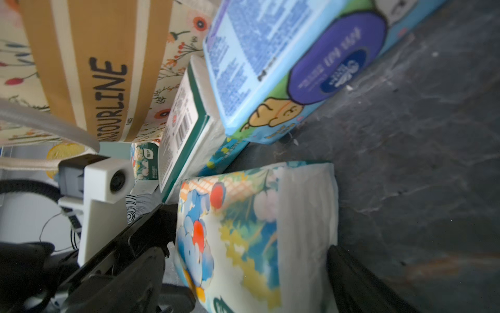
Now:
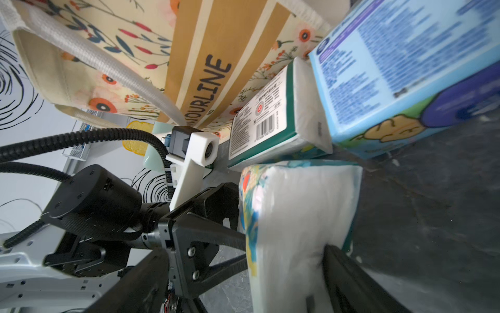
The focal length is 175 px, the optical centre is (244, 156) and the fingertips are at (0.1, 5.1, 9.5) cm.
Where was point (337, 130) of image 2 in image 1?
[226, 122]
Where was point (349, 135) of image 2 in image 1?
[237, 126]
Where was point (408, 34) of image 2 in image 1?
[258, 12]
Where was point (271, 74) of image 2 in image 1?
[181, 70]
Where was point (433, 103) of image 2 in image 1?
[291, 82]
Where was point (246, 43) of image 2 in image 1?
[134, 39]
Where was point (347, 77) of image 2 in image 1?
[225, 65]
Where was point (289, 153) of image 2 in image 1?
[217, 149]
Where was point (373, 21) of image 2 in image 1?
[235, 2]
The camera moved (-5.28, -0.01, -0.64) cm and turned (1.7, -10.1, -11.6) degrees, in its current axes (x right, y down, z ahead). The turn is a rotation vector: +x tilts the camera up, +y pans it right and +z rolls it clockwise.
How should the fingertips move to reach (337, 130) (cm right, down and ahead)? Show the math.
Match in image 1: (226, 122)
Lens distortion: small
Without the rotation = (226, 122) rotated by (-1.7, 10.1, 11.6) degrees = (263, 128)
Disparity in x = 263 − 337 = -74 px
Pixels from centre = 263 − 244 = 19 px
Depth = (focal length × move right − pixels from centre × move ahead) / disparity = (175 × (-5.28) − 19 × (-0.64)) / (-74) = (-924 − (-12.16)) / (-74) = -911.84 / (-74) = 12.3 cm
Right of the camera = (x − centre x) × depth / focal length = (337 − 244) × 12.3 / 175 = 6.5 cm
Down from the camera = (y − centre y) × depth / focal length = (130 − 156) × 12.3 / 175 = -1.8 cm
Offset = (right, down, depth) − fingertips = (6.5, -1.8, 12.3) − (0.1, 5.1, 9.5) = (6.4, -6.9, 2.8) cm
Between the fingers? no
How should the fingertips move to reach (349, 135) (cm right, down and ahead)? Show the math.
Match in image 1: (237, 126)
Lens distortion: small
Without the rotation = (237, 126) rotated by (-1.7, 10.1, 11.6) degrees = (273, 133)
Disparity in x = 273 − 349 = -76 px
Pixels from centre = 273 − 244 = 29 px
Depth = (focal length × move right − pixels from centre × move ahead) / disparity = (175 × (-5.28) − 29 × (-0.64)) / (-76) = (-924 − (-18.56)) / (-76) = -905.44 / (-76) = 11.9 cm
Right of the camera = (x − centre x) × depth / focal length = (349 − 244) × 11.9 / 175 = 7.1 cm
Down from the camera = (y − centre y) × depth / focal length = (135 − 156) × 11.9 / 175 = -1.4 cm
Offset = (right, down, depth) − fingertips = (7.1, -1.4, 11.9) − (0.1, 5.1, 9.5) = (7.0, -6.5, 2.4) cm
Between the fingers? no
